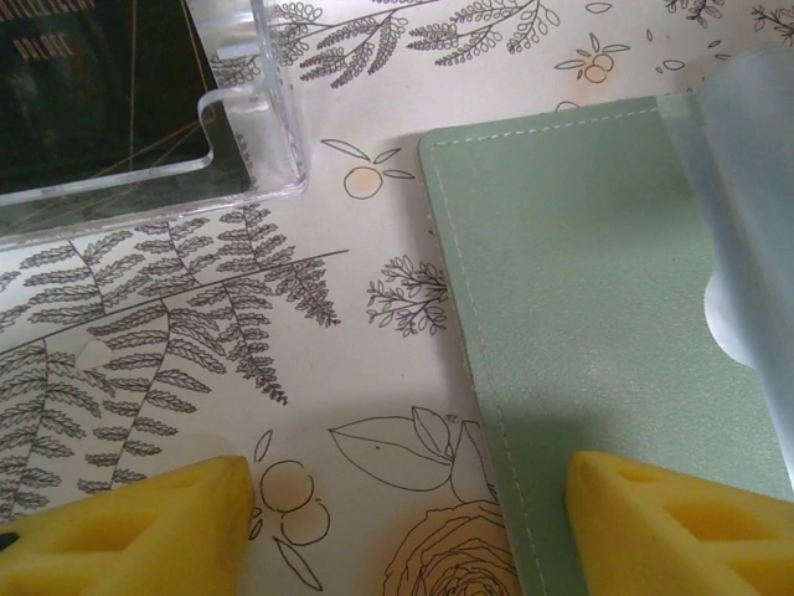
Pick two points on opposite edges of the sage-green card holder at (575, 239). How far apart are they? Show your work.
True span ≈ 5.3 cm
Opposite edges: (471, 373), (703, 313)
Span in pixels = √((703 - 471)² + (373 - 313)²) = 240 px
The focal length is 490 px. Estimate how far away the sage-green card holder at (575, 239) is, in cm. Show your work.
Depth = focal length · true span / span in pixels = 490 · 5.3 / 240 = 10.8 cm
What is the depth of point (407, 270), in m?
0.106
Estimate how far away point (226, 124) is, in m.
0.091
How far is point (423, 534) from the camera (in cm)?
9.7
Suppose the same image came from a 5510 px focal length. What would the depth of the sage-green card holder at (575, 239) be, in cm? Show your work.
Depth = focal length · true span / span in pixels = 5510 · 5.3 / 240 = 121.7 cm
